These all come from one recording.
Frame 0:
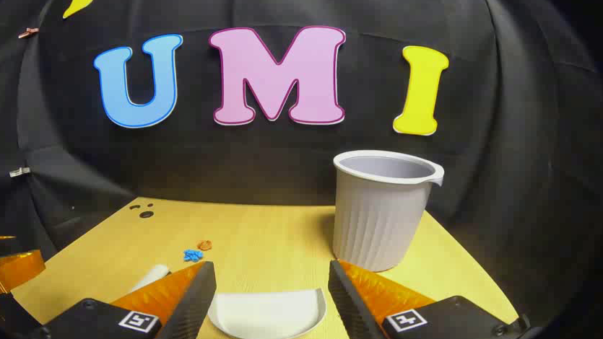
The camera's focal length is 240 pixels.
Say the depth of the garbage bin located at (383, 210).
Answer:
393 millimeters
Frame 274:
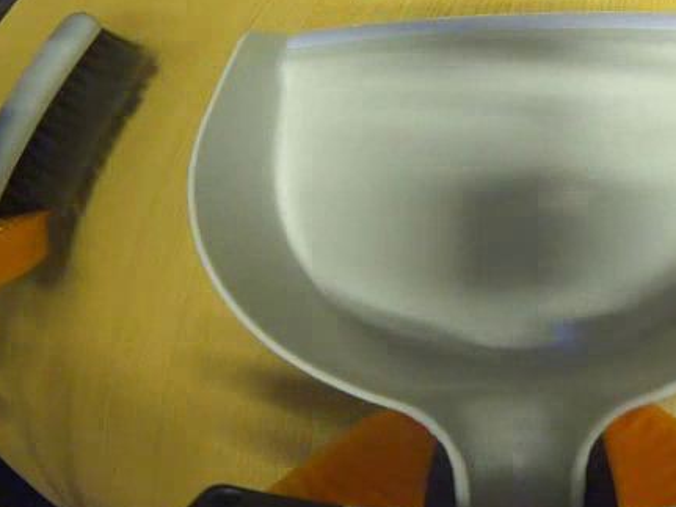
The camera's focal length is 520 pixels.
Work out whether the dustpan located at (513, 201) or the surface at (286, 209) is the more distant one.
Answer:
the surface at (286, 209)
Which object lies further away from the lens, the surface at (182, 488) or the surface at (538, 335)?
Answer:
the surface at (182, 488)
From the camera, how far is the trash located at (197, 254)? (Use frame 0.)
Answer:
470 millimeters
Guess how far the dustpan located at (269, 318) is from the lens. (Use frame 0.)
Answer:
321 millimeters
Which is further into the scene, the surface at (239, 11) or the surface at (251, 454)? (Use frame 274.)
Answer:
the surface at (239, 11)
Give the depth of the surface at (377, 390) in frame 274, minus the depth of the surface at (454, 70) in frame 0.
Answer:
-481 millimeters
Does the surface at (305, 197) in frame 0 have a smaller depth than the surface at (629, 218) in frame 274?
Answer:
no
